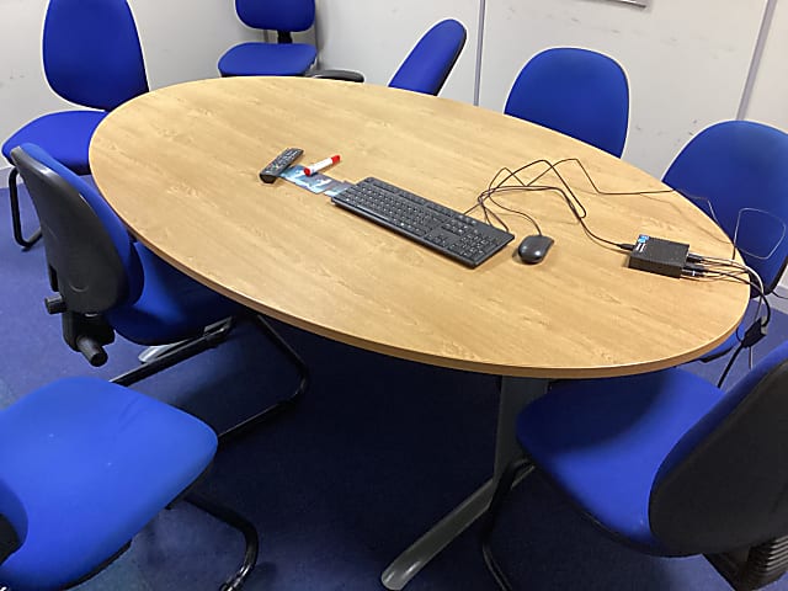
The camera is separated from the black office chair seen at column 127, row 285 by 232.8 cm.
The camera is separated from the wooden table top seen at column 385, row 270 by 214.3 cm.
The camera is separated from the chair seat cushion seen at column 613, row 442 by 210.3 cm.
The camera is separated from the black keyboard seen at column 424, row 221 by 227.8 cm.
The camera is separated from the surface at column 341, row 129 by 279.8 cm.
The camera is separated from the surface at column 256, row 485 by 263.0 cm.
